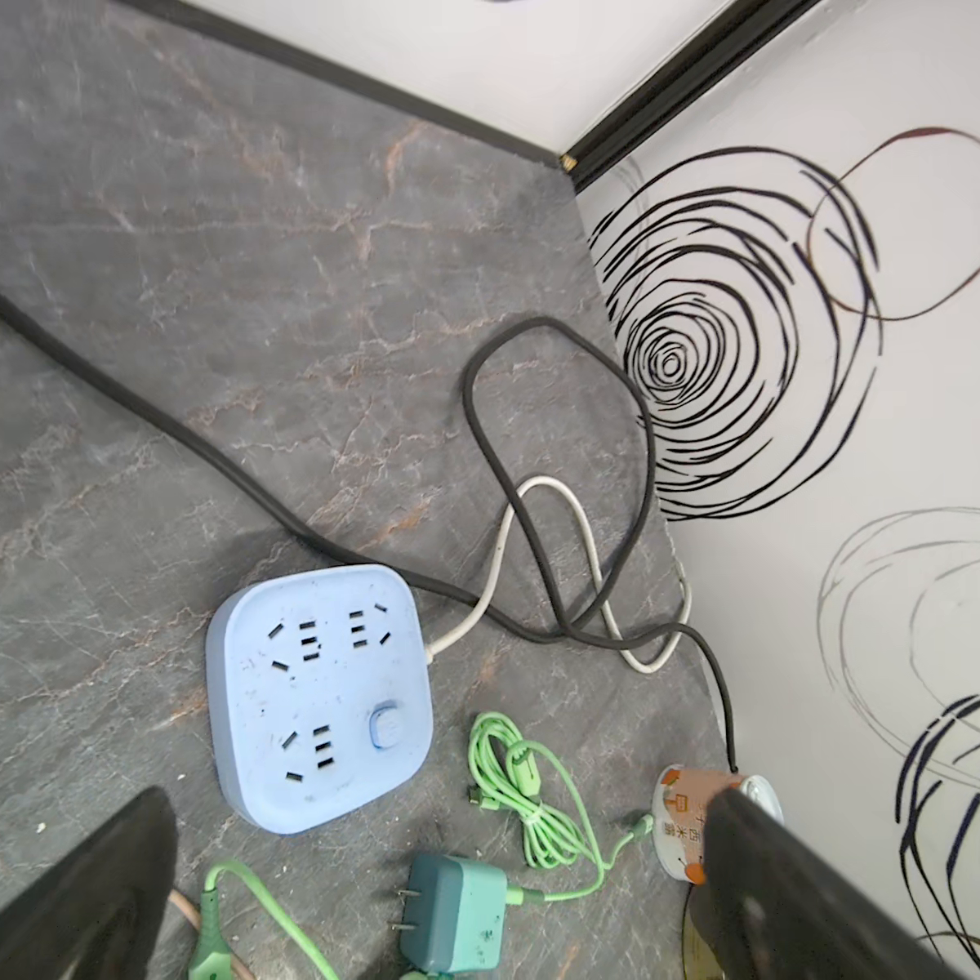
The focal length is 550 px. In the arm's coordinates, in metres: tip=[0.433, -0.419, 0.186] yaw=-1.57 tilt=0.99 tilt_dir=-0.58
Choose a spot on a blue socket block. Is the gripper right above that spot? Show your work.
Blue socket block: at (322, 695)
Going straight down, the gripper lands at: (168, 734)
Gap right in the picture: about 0.053 m
Gap up in the picture: about 0.014 m
Picture right, in the arm's axes = (cos(yaw), sin(yaw)) = (cos(-1.57), sin(-1.57)) = (0.001, -1.000)
Picture up, in the arm's axes = (-sin(yaw), cos(yaw)) = (1.000, 0.001)
Move = gap right * picture right + gap up * picture up = 0.053 * (0.001, -1.000) + 0.014 * (1.000, 0.001) = (0.014, -0.053) m
New position = tip + move = (0.433, -0.419) + (0.014, -0.053) = (0.447, -0.472) m
Distance to move = sqrt(0.014^2 + (-0.053)^2) = 0.055 m
Lined up (within 0.02 m)? 0.055 >= 0.02, so no
